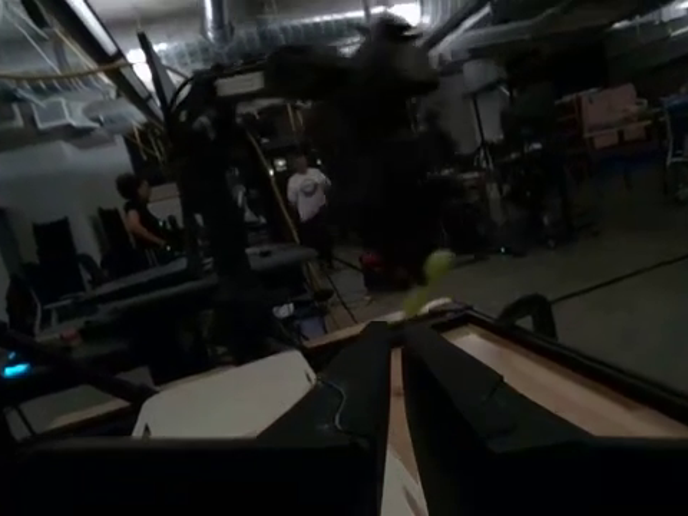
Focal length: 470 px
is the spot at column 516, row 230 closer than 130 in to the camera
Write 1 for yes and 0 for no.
0
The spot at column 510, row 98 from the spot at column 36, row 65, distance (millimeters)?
About 4783 mm.
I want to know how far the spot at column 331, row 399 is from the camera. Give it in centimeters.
Depth: 6.7 cm.
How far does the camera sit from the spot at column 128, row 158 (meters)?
Its depth is about 5.296 m.
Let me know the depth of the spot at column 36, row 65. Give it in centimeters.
I'd say 429.0 cm.
